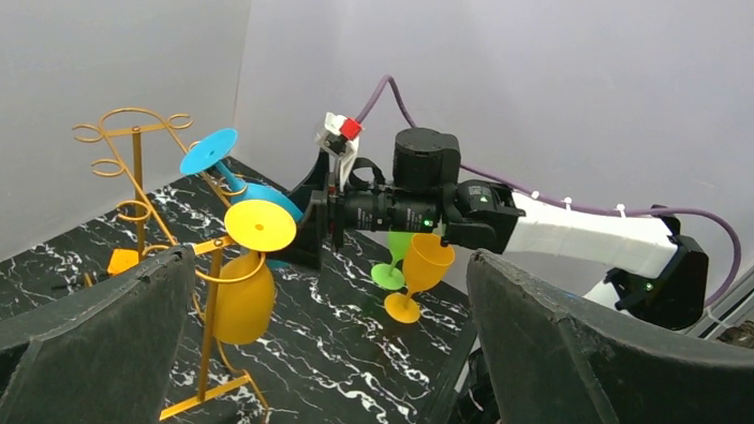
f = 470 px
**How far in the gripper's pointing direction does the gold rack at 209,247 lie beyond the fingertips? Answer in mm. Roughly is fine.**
179 millimetres

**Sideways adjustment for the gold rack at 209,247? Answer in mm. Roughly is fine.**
Left by 123 millimetres

